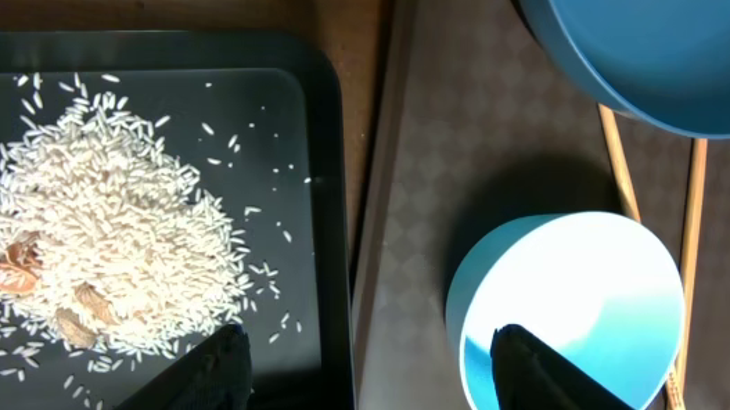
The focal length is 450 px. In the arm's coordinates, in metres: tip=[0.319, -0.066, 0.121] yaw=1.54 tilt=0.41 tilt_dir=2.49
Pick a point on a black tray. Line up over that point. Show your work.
Black tray: pixel (272, 78)
Going straight down, the gripper lands at: (302, 227)
Gap right in the image ~ -0.013 m
Gap up in the image ~ 0.070 m
Image right, in the arm's axes = (cos(yaw), sin(yaw)) = (cos(1.54), sin(1.54)) = (0.031, 1.000)
Image up, in the arm's axes = (-sin(yaw), cos(yaw)) = (-1.000, 0.031)
Move = gap right * image right + gap up * image up = -0.013 * (0.031, 1.000) + 0.070 * (-1.000, 0.031) = (-0.070, -0.011) m
Target = tip + move = (0.319, -0.066) + (-0.070, -0.011) = (0.249, -0.077) m
Length of the move = sqrt((-0.070)**2 + (-0.011)**2) = 0.071 m
Lined up before the move (within 0.02 m)? 0.071 >= 0.02, so no
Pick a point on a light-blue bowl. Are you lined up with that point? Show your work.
Light-blue bowl: pixel (570, 276)
Going straight down, the gripper lands at: (302, 227)
Gap right in the image ~ 0.149 m
Gap up in the image ~ -0.033 m
Image right, in the arm's axes = (cos(yaw), sin(yaw)) = (cos(1.54), sin(1.54)) = (0.031, 1.000)
Image up, in the arm's axes = (-sin(yaw), cos(yaw)) = (-1.000, 0.031)
Move = gap right * image right + gap up * image up = 0.149 * (0.031, 1.000) + (-0.033) * (-1.000, 0.031) = (0.038, 0.148) m
Target = tip + move = (0.319, -0.066) + (0.038, 0.148) = (0.357, 0.082) m
Length of the move = sqrt(0.038**2 + 0.148**2) = 0.153 m
Lined up (within 0.02 m)? 0.153 >= 0.02, so no
